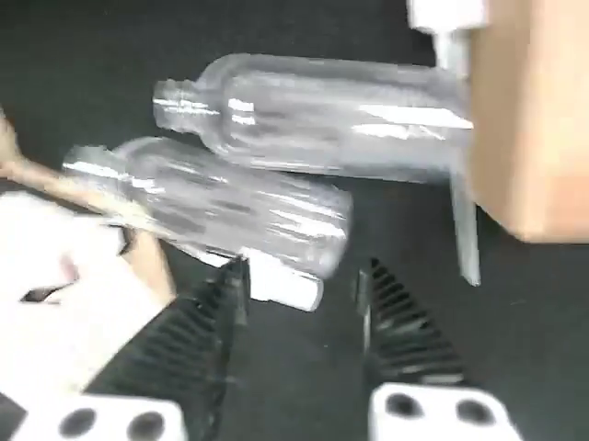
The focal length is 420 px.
Q1. is point (238, 117) nearer to camera compared to point (21, 270)
[1] Yes [2] No
A1. 1

Q2. Point (483, 177): how much farther than point (42, 424)?
[1] 2.1 centimeters [2] 8.8 centimeters [3] 4.4 centimeters
A2. 2

Q3. What's the camera depth reading for point (500, 22)?
[1] 7.3 centimeters [2] 14.1 centimeters
A3. 2

Q4. Depth reading at point (198, 167)?
[1] 2.8 centimeters [2] 10.1 centimeters [3] 5.3 centimeters [4] 19.3 centimeters
A4. 4

Q5. does the camera sit more than 10 centimeters from point (542, 93)
[1] Yes [2] No
A5. 1

